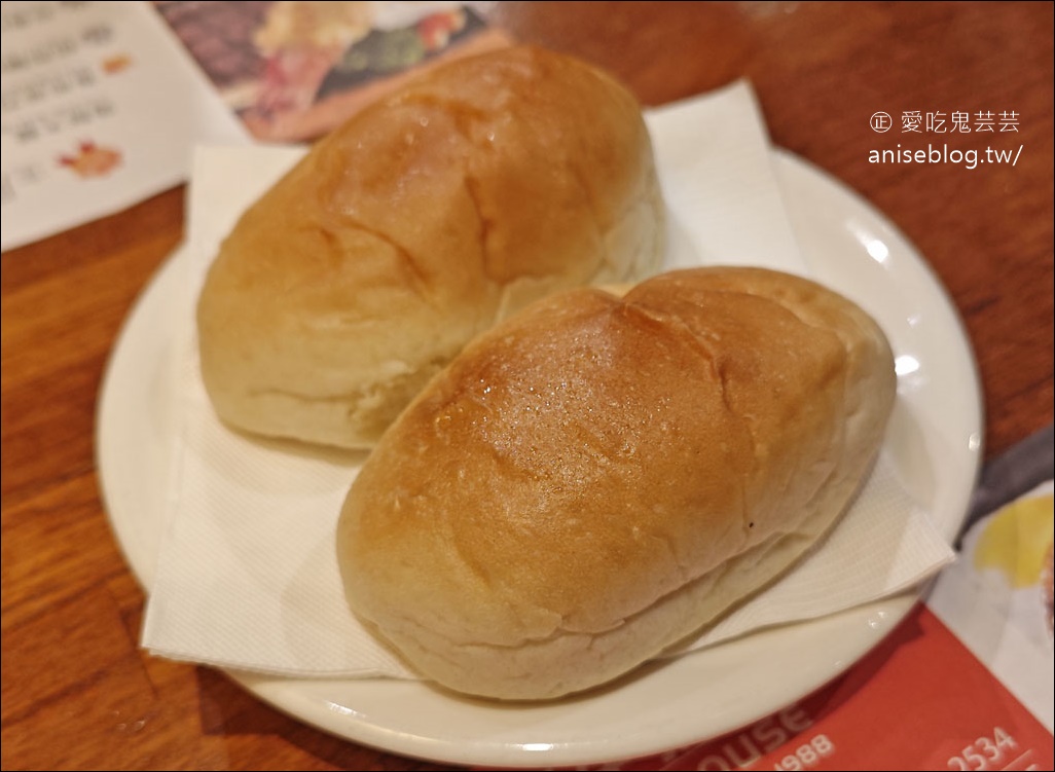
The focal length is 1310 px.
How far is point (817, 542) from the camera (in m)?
0.231
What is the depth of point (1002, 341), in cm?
27.5
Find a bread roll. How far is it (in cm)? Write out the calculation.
Position in the image: (612, 475)
Endpoints: (359, 614), (878, 331)
Size in the image = sqrt((878 - 359)^2 + (614 - 331)^2) = 591 px
True size: about 9.6 cm
Distance from the camera = focal length * true size / size in the image = 1310 * 9.6 / 591 = 21.3 cm
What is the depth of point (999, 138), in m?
0.311
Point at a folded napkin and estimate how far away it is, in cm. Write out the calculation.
Position in the image: (299, 492)
Endpoints: (160, 550), (806, 271)
Size in the image = sqrt((806 - 160)^2 + (550 - 271)^2) = 704 px
True size: about 12.8 cm
Distance from the camera = focal length * true size / size in the image = 1310 * 12.8 / 704 = 23.8 cm
